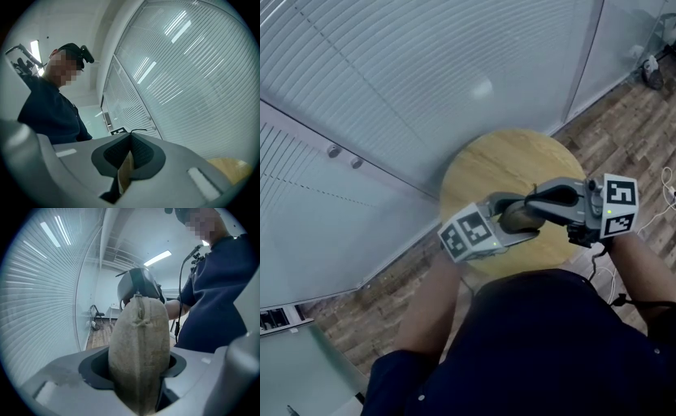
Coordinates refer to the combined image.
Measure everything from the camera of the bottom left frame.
What's the camera depth reading for the spot at pixel <168, 299>? Use a full sentence.
Answer:
Measured from the camera, the spot at pixel <168, 299> is 3.11 m away.
How far off is the spot at pixel <99, 337> from whoever took this picture? Use a full sentence.
Answer:
The spot at pixel <99, 337> sits 1.64 m from the camera.
What's the depth of the spot at pixel <93, 313> in this frame? Use a full sentence.
Answer:
The image puts the spot at pixel <93, 313> at a depth of 2.47 m.
The spot at pixel <110, 312> or the spot at pixel <97, 271>, which one's closer? Use a full sentence.
Answer:
Comparing the spot at pixel <97, 271> with the spot at pixel <110, 312>, the nearer to the camera is the spot at pixel <97, 271>.
I want to know how far the spot at pixel <106, 293> is from the camera. Use a full sentence.
Answer:
Looking through the camera, the spot at pixel <106, 293> is about 2.82 m away.
What distance separates the spot at pixel <110, 322> from the camera? Use a full sentence.
Answer:
The depth of the spot at pixel <110, 322> is 2.86 m.
